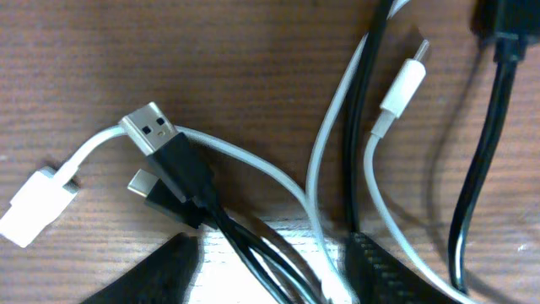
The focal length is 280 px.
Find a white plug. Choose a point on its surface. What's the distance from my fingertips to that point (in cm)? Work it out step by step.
Where the fingertips would meet: pixel (269, 249), depth ≈ 9.5 cm
White plug: pixel (44, 197), depth ≈ 9.4 cm
Forward = object depth − fingertip depth = 9.4 − 9.5 = -0.1 cm
Right of the fingertips ≈ -7.8 cm
Down from the fingertips ≈ -1.8 cm
Total distance = √(forward² + right² + down²) = √((-0.1)² + (-7.8)² + (-1.8)²) = 8.0 cm
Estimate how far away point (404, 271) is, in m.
0.07
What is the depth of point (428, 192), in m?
0.10
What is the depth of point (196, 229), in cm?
10.2
